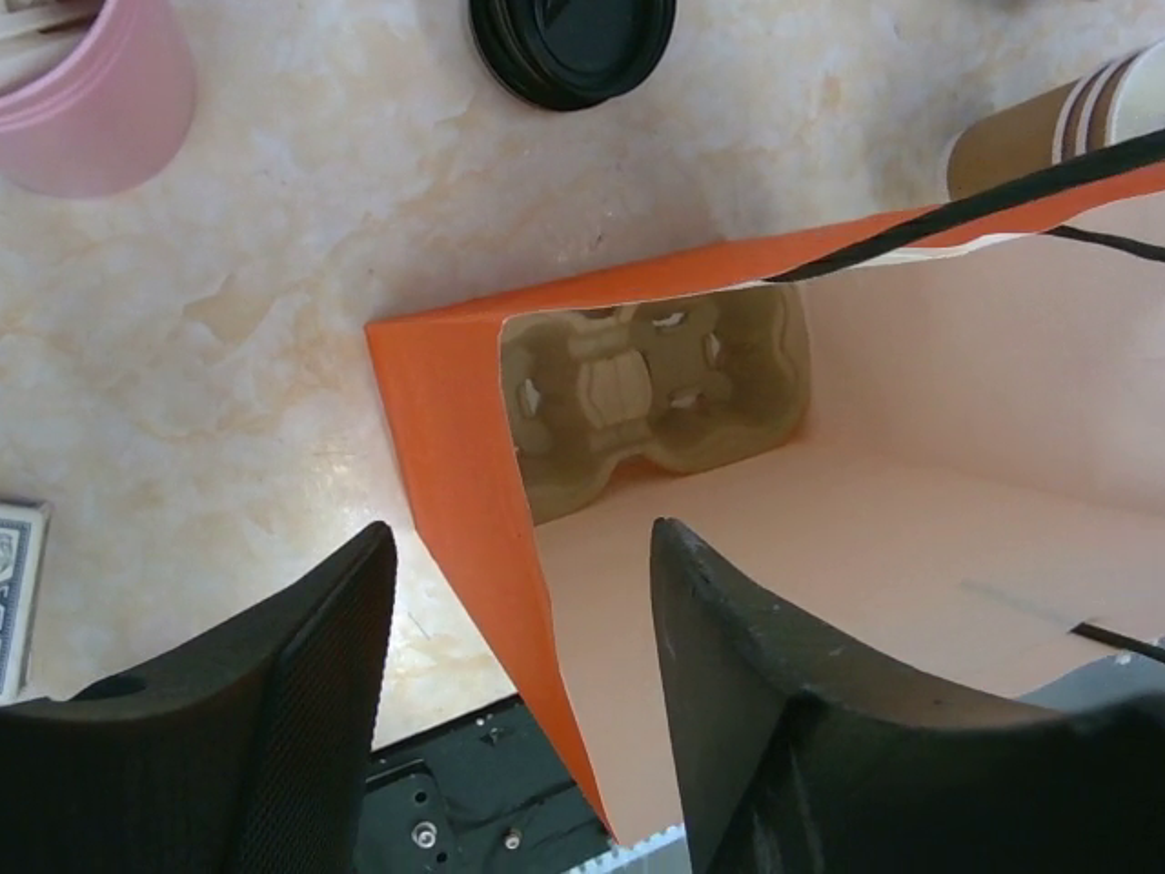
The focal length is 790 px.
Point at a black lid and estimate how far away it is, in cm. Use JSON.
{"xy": [570, 50], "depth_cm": 36.1}
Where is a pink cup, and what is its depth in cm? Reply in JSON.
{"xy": [82, 132], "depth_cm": 25.8}
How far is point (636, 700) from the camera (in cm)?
22.5
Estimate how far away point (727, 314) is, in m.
0.416
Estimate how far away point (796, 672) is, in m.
0.078
